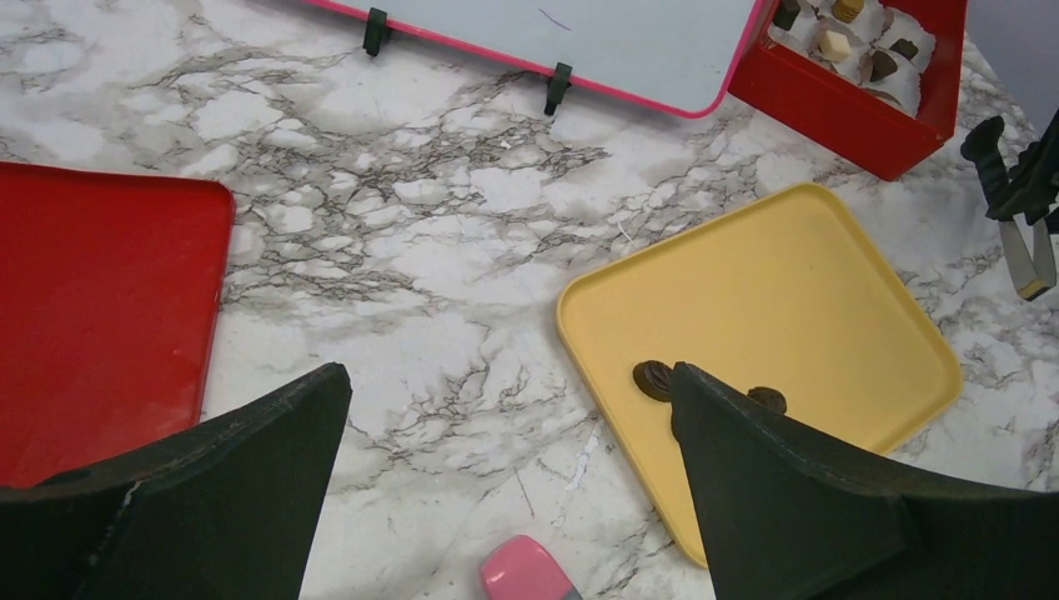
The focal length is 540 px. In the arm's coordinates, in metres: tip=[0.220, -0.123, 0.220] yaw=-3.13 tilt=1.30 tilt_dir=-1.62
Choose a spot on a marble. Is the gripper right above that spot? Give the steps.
Marble: at (431, 200)
Spot straight below the gripper: (446, 472)
Offset right in the picture ≈ -0.023 m
Offset up in the picture ≈ 0.195 m
Picture right, in the arm's axes = (cos(yaw), sin(yaw)) = (cos(-3.13), sin(-3.13)) = (-1.000, -0.012)
Picture up, in the arm's axes = (-sin(yaw), cos(yaw)) = (0.012, -1.000)
Move = offset right * picture right + offset up * picture up = -0.023 * (-1.000, -0.012) + 0.195 * (0.012, -1.000) = (0.025, -0.195) m
New position = tip + move = (0.220, -0.123) + (0.025, -0.195) = (0.245, -0.318) m
Distance to move = sqrt(0.025^2 + (-0.195)^2) = 0.197 m
Lined up (within 0.02 m)? 0.197 >= 0.02, so no
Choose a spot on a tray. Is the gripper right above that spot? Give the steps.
Tray: at (766, 296)
Spot straight below the gripper: (446, 472)
Offset right in the picture ≈ 0.252 m
Offset up in the picture ≈ 0.142 m
Picture right, in the arm's axes = (cos(yaw), sin(yaw)) = (cos(-3.13), sin(-3.13)) = (-1.000, -0.012)
Picture up, in the arm's axes = (-sin(yaw), cos(yaw)) = (0.012, -1.000)
Move = offset right * picture right + offset up * picture up = 0.252 * (-1.000, -0.012) + 0.142 * (0.012, -1.000) = (-0.250, -0.145) m
New position = tip + move = (0.220, -0.123) + (-0.250, -0.145) = (-0.030, -0.268) m
Distance to move = sqrt((-0.250)^2 + (-0.145)^2) = 0.289 m
Lined up (within 0.02 m)? 0.289 >= 0.02, so no
